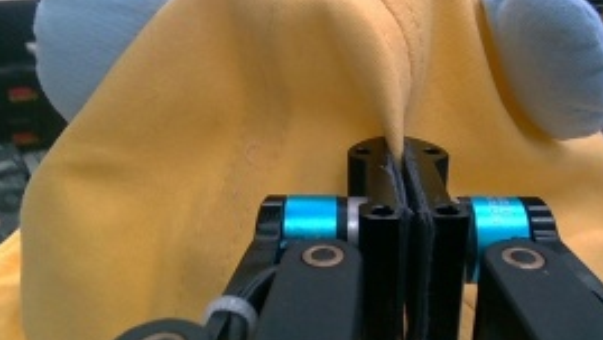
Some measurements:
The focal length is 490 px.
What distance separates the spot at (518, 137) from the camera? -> roughly 15.1 cm
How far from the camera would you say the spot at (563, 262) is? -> roughly 6.8 cm
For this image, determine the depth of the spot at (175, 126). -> roughly 13.2 cm
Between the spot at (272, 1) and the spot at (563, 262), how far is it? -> roughly 9.1 cm
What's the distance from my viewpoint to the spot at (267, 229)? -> roughly 8.5 cm
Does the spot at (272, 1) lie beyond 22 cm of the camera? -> no
